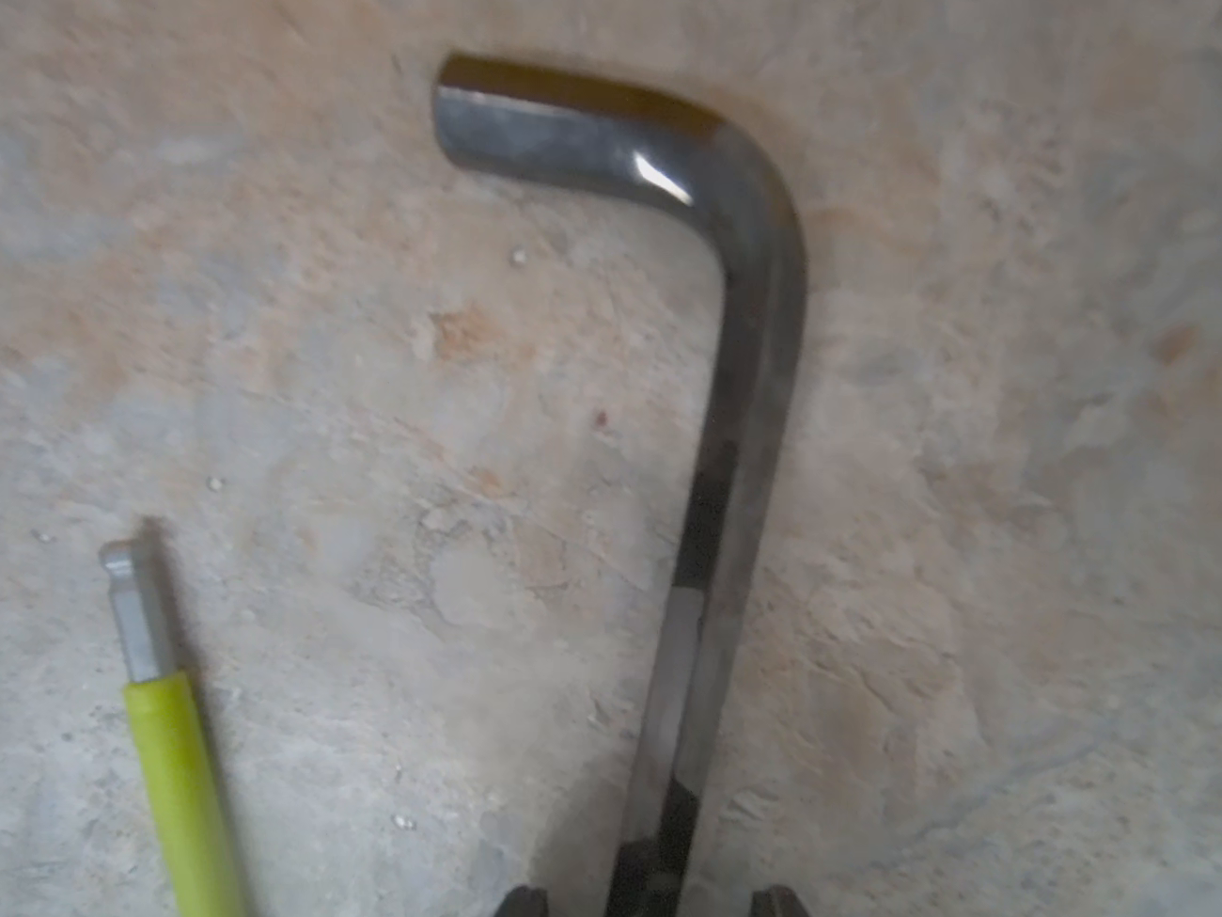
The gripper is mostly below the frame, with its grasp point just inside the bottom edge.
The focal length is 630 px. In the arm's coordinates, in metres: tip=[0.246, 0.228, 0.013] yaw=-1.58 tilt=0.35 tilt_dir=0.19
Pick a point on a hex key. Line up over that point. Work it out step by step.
Hex key: pixel (525, 123)
Spot straight below the gripper: (654, 909)
Error right in the picture ≈ -0.016 m
Error up in the picture ≈ 0.100 m
Picture right, in the arm's axes = (cos(yaw), sin(yaw)) = (cos(-1.58), sin(-1.58)) = (-0.009, -1.000)
Picture up, in the arm's axes = (-sin(yaw), cos(yaw)) = (1.000, -0.009)
Move = error right × picture right + error up × picture up = -0.016 × (-0.009, -1.000) + 0.100 × (1.000, -0.009) = (0.100, 0.015) m
Goal = tip + move = (0.246, 0.228) + (0.100, 0.015) = (0.346, 0.243) m
Length of the move = √(0.100² + 0.015²) = 0.101 m
Lined up before the move (within 0.02 m)? 0.101 ≥ 0.02, so no
